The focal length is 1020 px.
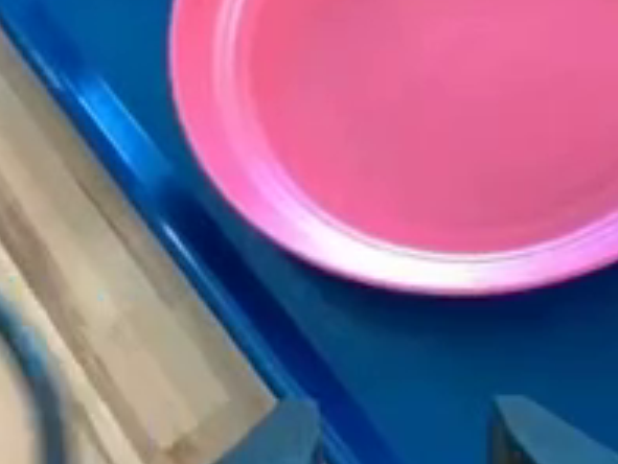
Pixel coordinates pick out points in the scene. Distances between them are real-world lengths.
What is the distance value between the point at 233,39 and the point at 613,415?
224 mm

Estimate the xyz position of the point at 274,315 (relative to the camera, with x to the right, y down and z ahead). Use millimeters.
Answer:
(-14, 34, 411)

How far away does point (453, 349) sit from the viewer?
0.392m

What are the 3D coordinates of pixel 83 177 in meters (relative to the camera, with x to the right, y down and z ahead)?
(-0.103, -0.025, 0.467)

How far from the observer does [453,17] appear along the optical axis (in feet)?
1.435

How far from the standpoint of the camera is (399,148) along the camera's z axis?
41.9 cm

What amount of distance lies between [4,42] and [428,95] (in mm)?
222

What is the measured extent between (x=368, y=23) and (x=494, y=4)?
54mm

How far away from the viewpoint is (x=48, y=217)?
46.4cm

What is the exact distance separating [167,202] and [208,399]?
86 millimetres

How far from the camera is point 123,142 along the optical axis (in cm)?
45.1

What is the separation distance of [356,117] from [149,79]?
107 mm

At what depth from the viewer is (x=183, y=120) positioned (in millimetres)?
416

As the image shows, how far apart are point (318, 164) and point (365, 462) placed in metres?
0.126

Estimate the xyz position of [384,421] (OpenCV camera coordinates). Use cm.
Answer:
(2.9, 7.3, 38.9)

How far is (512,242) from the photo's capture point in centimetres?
38.7

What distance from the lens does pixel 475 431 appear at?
378mm

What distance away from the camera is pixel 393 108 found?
0.427 m
